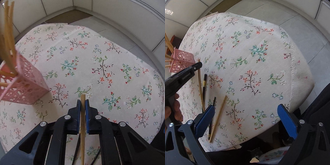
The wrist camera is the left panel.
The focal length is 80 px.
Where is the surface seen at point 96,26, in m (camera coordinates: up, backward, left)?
(0.546, -0.614, -0.137)

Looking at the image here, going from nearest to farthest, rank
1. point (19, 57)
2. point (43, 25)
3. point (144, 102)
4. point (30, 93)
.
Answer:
point (19, 57)
point (30, 93)
point (144, 102)
point (43, 25)

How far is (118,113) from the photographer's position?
0.498 ft

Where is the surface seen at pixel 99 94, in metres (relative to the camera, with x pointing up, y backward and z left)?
(-0.027, -0.167, -0.037)

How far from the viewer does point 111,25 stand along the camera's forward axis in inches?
24.43

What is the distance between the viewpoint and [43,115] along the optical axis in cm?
15.9

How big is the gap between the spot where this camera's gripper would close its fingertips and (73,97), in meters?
0.043

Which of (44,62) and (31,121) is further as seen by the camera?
(44,62)

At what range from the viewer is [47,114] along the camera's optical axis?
0.160 metres

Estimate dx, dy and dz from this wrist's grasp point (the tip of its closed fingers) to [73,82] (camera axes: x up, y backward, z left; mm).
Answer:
(35, -48, 22)

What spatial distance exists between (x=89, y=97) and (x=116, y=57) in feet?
0.430

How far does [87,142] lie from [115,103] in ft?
0.354

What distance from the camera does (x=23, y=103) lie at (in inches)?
5.31

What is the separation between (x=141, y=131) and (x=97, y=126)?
0.567 ft

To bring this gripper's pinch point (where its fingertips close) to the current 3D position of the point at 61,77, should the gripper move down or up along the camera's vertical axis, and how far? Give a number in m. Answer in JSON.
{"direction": "up", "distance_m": 0.048}

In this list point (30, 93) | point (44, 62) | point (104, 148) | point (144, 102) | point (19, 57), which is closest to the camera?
point (104, 148)

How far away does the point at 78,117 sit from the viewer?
8.1 cm

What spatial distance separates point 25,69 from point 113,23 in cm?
82.9

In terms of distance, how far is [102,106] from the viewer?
0.159 metres

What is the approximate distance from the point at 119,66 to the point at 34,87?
19.9 cm

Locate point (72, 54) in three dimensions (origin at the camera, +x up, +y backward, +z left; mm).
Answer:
(76, -202, 27)

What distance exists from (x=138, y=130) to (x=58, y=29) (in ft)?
1.386

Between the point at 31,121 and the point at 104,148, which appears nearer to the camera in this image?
the point at 104,148

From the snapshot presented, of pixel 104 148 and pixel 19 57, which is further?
pixel 19 57

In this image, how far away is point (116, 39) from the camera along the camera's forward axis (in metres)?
0.553

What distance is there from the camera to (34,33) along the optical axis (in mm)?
243

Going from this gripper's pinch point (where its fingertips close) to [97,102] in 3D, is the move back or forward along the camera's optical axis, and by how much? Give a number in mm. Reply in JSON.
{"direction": "forward", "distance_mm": 32}
